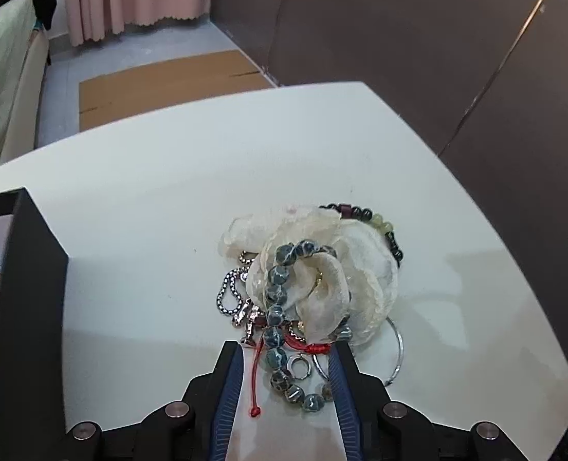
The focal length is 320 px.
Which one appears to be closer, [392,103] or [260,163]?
[260,163]

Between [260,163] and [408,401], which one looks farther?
[260,163]

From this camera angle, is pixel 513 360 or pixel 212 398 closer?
pixel 212 398

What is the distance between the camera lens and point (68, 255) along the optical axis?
14.6 cm

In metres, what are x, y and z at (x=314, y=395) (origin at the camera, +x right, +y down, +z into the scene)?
(0.014, 0.074, 0.129)

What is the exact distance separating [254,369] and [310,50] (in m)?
0.954

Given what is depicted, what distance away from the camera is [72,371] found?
0.114 metres

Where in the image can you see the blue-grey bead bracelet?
(281, 317)

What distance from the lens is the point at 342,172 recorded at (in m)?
0.217

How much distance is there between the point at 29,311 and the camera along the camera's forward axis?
93 mm

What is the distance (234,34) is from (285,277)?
4.757ft

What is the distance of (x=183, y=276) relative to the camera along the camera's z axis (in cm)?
15.4

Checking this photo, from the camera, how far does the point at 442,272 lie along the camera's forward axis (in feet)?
0.609

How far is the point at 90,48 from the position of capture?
44.06 inches

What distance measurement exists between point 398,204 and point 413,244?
33mm

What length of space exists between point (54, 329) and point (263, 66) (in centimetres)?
121.6

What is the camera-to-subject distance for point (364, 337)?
14.3cm

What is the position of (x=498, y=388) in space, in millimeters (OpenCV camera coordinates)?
(136, 94, 145)
